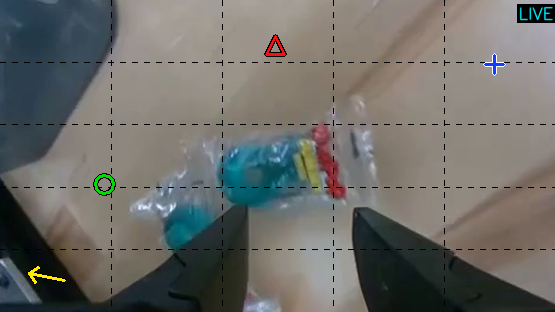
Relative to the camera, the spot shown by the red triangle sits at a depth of 0.143 meters.
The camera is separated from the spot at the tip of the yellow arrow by 0.212 meters.
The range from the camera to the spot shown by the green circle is 0.194 meters.
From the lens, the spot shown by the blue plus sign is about 0.116 meters away.
